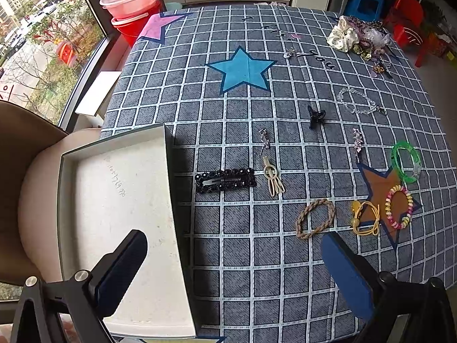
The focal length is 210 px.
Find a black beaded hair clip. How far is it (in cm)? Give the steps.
Pixel: (236, 178)
Edge pixels: (196, 183), (254, 176)
Size in pixels = √((254 - 196)² + (183 - 176)²) = 58 px
Physical size ≈ 8.1 cm
Depth = focal length × physical size / size in pixels = 210 × 8.1 / 58 = 29.3 cm
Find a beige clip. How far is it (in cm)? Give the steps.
Pixel: (276, 187)
Edge pixels: (265, 156), (278, 193)
Size in pixels = √((278 - 265)² + (193 - 156)²) = 39 px
Physical size ≈ 5.5 cm
Depth = focal length × physical size / size in pixels = 210 × 5.5 / 39 = 29.6 cm
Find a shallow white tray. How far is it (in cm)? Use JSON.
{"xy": [113, 182], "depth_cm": 28.8}
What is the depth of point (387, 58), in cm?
37.7
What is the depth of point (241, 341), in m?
0.212
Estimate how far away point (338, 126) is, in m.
0.309
